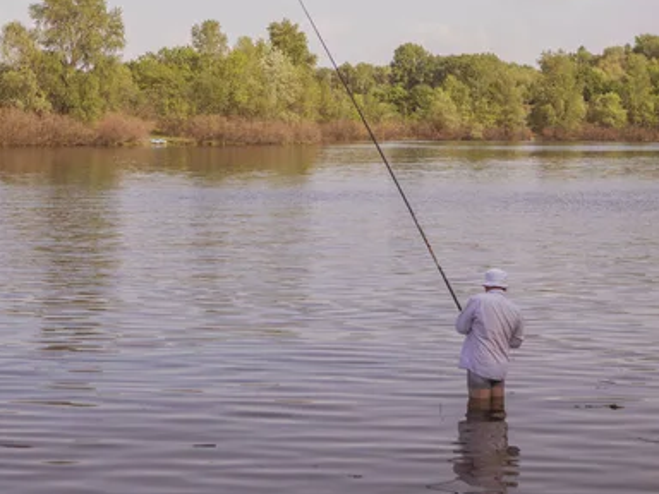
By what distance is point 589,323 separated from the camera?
19.2m

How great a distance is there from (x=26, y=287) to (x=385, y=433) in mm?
12468

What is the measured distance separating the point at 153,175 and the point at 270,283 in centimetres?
4331

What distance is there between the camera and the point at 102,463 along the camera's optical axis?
10853mm

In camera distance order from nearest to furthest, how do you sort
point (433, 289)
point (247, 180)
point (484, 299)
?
1. point (484, 299)
2. point (433, 289)
3. point (247, 180)

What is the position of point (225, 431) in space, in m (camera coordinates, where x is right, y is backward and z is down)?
(-0.97, -12.05, 1.73)

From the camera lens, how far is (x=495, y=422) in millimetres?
12414

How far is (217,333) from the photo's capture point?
18004mm

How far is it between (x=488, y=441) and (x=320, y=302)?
9833 mm

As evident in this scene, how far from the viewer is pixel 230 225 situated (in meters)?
37.4

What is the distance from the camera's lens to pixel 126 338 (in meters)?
17.6

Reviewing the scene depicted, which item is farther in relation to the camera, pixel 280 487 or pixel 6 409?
pixel 6 409

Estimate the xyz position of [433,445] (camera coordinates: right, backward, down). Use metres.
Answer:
(0.93, -11.62, 1.78)

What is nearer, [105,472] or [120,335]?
[105,472]

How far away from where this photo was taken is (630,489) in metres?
10.3

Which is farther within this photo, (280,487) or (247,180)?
(247,180)

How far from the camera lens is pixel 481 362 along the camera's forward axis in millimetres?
12377

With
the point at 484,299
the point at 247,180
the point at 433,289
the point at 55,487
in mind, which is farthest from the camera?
the point at 247,180

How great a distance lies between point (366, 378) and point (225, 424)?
2.85 meters

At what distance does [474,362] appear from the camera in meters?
12.4

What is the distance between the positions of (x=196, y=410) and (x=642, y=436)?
14.2 feet

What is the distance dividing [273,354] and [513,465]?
5894 millimetres

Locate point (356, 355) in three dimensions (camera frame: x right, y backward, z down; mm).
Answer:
(335, -16307, 1378)
